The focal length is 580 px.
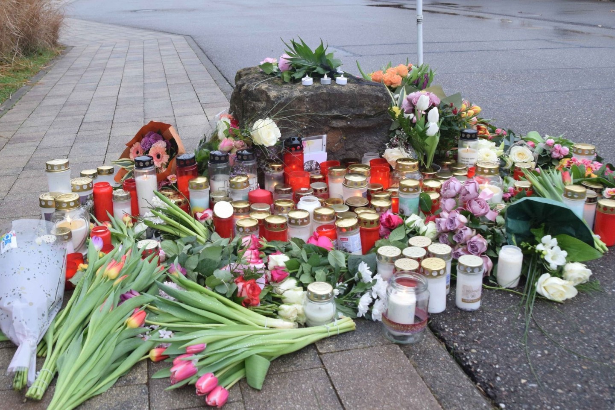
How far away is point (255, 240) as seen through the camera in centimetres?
250

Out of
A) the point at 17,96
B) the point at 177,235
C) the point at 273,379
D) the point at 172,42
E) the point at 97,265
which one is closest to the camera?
the point at 273,379

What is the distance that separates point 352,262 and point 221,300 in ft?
1.87

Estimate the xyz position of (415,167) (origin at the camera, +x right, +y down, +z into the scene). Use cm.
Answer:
(57, -20, 303)

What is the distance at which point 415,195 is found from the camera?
2.76 meters

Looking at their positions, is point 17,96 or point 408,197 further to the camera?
point 17,96

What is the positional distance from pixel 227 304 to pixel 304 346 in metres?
0.32

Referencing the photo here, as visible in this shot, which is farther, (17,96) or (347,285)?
(17,96)

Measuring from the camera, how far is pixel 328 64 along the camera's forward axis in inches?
141

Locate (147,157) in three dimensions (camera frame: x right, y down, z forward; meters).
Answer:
(-0.86, -0.26, 3.10)

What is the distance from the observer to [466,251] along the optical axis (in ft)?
7.99

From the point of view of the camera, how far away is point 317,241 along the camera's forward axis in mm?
2492

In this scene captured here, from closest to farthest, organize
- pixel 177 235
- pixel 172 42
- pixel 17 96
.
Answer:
pixel 177 235 < pixel 17 96 < pixel 172 42

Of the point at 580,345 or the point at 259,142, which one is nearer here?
the point at 580,345

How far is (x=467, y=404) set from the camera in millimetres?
1772

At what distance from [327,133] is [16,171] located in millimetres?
2373

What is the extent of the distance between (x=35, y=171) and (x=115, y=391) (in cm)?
287

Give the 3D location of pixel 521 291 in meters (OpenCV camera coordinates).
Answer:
(0.88, 0.36, 2.38)

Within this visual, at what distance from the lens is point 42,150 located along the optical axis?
4754mm

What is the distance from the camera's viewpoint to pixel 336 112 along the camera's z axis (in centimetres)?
343

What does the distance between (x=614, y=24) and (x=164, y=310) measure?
11846 millimetres

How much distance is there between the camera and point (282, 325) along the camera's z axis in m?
2.06

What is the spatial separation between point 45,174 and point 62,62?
6.36 m
